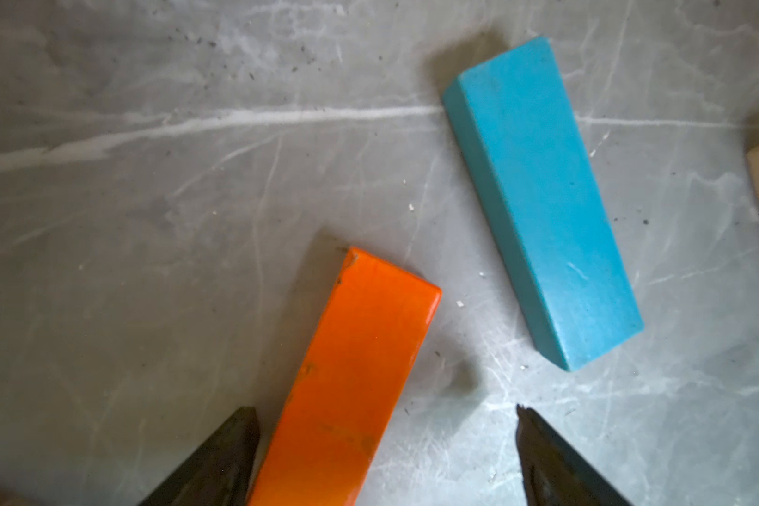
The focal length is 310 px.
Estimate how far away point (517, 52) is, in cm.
8.6
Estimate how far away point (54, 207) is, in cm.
8.5
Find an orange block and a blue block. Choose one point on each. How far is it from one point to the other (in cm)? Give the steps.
Orange block: pixel (348, 390), depth ~ 8.6 cm
Blue block: pixel (540, 202), depth ~ 9.1 cm
Offset across the image ~ 7.5 cm
Depth offset = 9.1 - 8.6 = 0.5 cm
Distance = sqrt(offset across the image**2 + depth offset**2) = sqrt(7.5**2 + 0.5**2) = 7.5 cm
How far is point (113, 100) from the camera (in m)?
0.085
